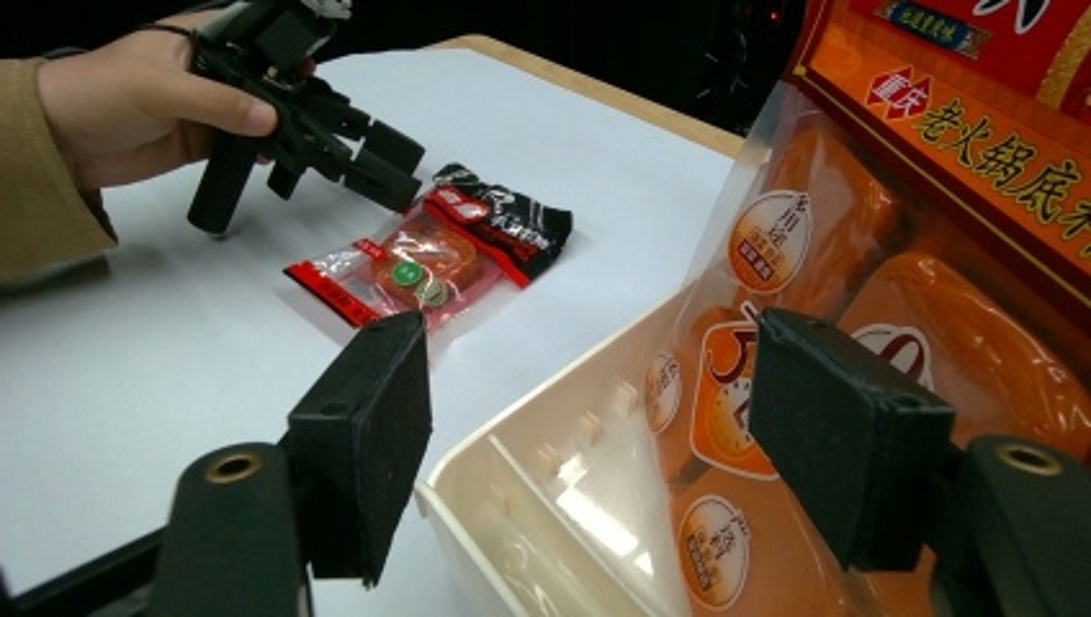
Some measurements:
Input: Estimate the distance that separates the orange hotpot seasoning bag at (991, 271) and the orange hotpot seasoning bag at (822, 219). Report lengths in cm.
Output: 5.4cm
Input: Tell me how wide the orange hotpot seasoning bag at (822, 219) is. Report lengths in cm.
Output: 5.5cm
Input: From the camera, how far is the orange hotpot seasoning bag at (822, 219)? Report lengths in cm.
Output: 16.6cm
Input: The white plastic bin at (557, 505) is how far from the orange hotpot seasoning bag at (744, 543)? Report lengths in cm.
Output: 8.6cm
